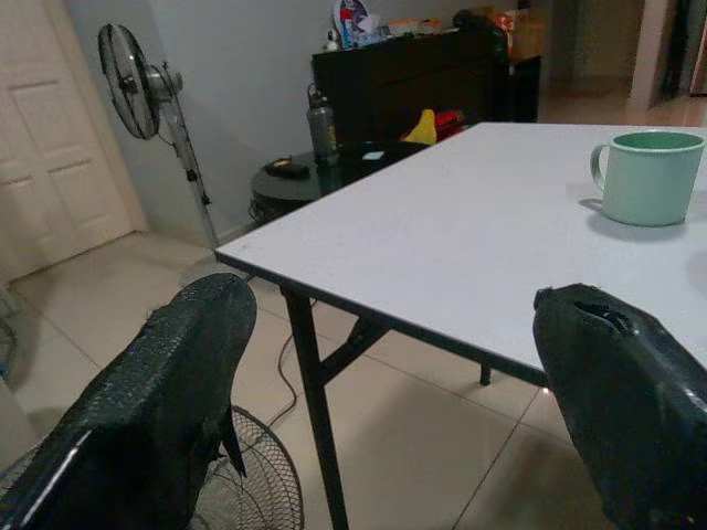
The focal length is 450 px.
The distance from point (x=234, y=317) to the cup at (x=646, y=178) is 459 mm.
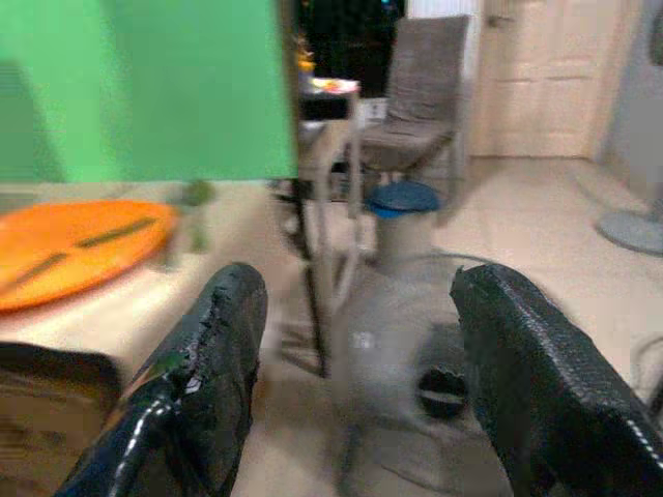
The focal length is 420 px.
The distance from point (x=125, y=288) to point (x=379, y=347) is 508 mm.
